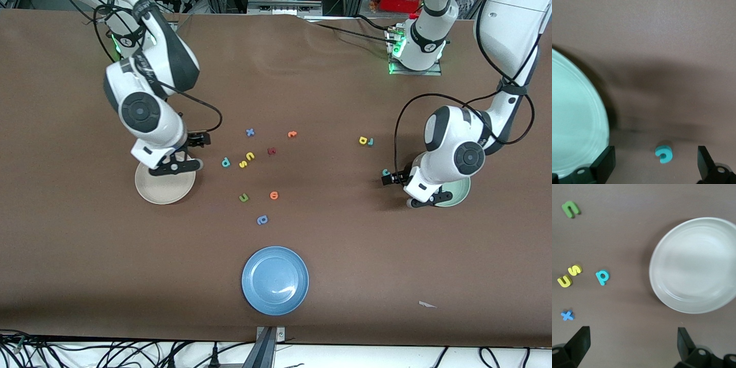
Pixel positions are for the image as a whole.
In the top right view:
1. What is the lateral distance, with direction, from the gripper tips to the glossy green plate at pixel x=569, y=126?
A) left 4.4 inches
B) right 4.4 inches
A) left 4.4 inches
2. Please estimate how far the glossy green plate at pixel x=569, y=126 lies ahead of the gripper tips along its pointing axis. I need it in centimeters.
2.3 centimeters
